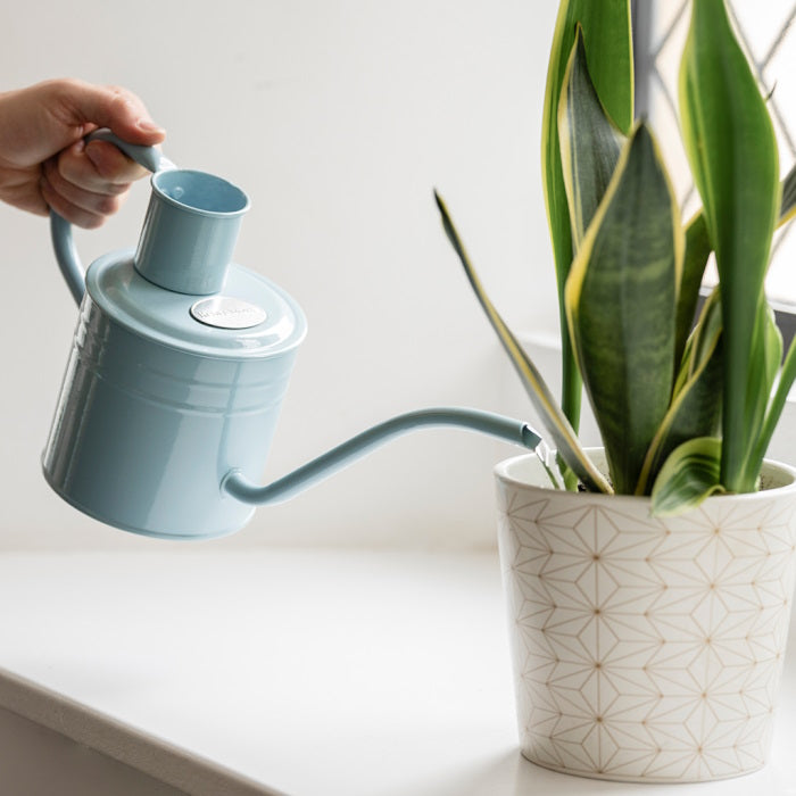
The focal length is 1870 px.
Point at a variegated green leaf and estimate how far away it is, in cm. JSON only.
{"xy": [630, 307], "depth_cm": 88.6}
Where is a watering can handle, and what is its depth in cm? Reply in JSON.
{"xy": [64, 225], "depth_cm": 115.1}
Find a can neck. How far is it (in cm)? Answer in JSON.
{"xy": [190, 231], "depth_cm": 101.5}
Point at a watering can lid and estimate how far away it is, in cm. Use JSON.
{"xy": [192, 313], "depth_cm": 101.3}
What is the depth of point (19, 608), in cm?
127.5
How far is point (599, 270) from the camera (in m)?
0.876
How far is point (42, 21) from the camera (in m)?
1.366
